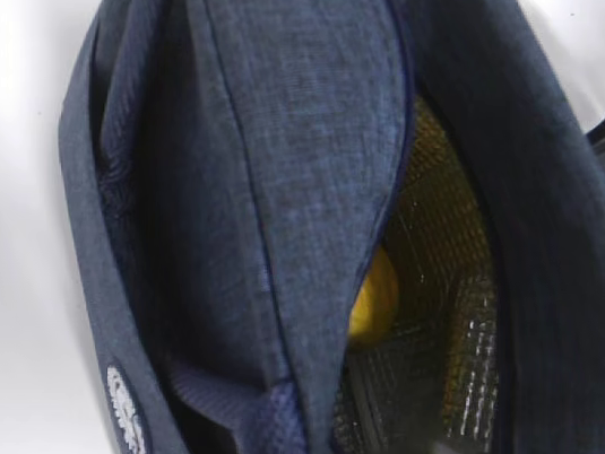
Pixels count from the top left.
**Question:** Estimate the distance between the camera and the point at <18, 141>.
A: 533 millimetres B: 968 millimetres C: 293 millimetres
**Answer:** C

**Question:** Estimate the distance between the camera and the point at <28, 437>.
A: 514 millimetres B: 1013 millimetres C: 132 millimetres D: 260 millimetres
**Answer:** D

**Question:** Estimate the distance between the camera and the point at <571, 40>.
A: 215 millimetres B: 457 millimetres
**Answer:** B

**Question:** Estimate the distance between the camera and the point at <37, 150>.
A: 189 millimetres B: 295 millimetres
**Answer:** B

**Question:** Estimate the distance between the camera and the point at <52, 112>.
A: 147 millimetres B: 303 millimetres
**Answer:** B

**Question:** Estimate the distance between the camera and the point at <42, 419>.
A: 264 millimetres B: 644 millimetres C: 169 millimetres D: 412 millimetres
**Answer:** A

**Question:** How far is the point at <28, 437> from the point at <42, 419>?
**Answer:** 9 millimetres

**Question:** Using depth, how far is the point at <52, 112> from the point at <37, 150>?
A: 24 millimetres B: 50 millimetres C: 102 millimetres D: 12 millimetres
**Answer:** A

